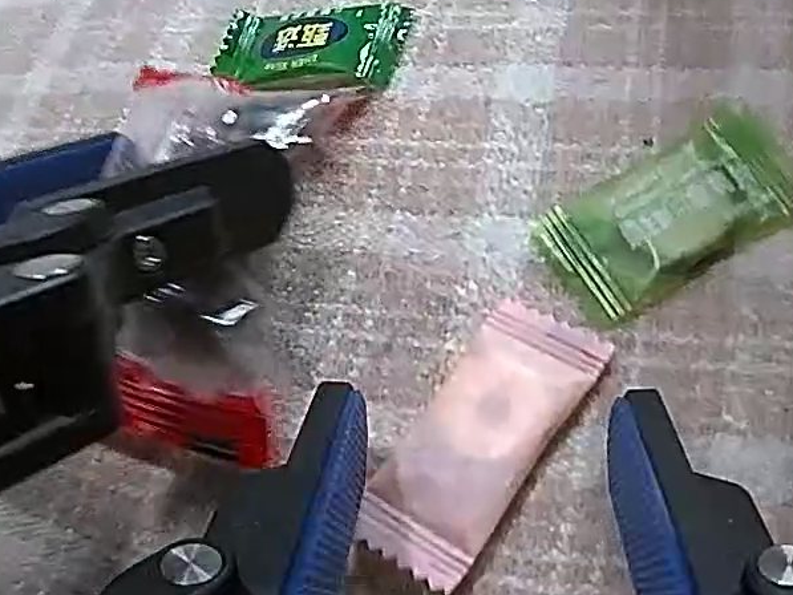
Looking through the back of a transparency of this image, is the pink packet at x=488, y=461 on the right or left of the light green packet at x=667, y=211? Format: JSON
=> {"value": "right"}
Is the light green packet at x=667, y=211 the wrong answer to 'which is more to the right in this image, the light green packet at x=667, y=211 or the pink packet at x=488, y=461?'
Format: JSON
=> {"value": "no"}
